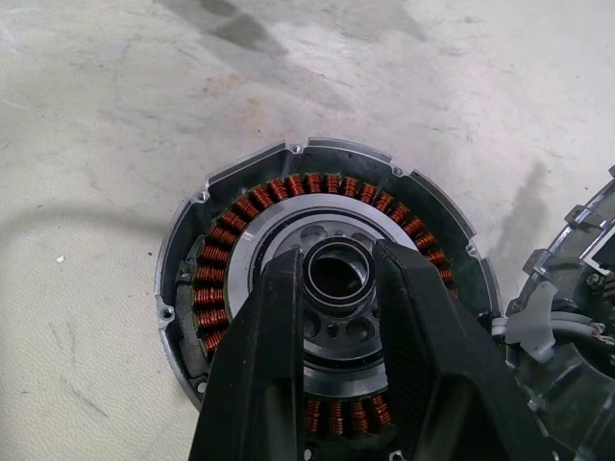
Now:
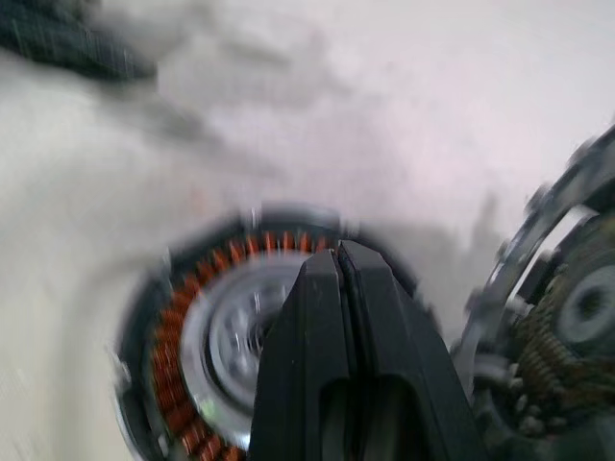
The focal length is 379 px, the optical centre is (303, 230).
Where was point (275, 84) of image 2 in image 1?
[347, 12]
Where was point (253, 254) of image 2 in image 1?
moved
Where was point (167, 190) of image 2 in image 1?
[225, 100]
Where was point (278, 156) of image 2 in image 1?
[343, 89]
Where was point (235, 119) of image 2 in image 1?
[302, 41]
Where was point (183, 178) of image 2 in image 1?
[242, 91]
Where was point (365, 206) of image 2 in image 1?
[426, 160]
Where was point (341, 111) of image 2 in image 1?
[412, 57]
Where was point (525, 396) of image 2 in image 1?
on the gripper
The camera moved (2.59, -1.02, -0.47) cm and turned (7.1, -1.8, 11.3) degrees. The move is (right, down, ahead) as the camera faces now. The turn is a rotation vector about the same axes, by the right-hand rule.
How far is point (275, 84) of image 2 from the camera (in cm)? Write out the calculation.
Match in image 1: (347, 12)
Lens distortion: small
Without the rotation = (347, 12) rotated by (-7.1, 1.8, -11.3) degrees = (319, 65)
Shift in x = 319 - 275 = 44 px
Pixels from centre = 319 - 303 = 16 px
Depth = (focal length * move right - pixels from centre * move ahead) / shift = (379 * 2.59 - 16 * (-0.47)) / 44 = (981.61 - (-7.52)) / 44 = 989.13 / 44 = 22.5 cm
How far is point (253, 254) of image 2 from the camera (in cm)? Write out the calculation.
Match in image 1: it moved, so can't triangulate
Estimated depth ~ 14.0 cm
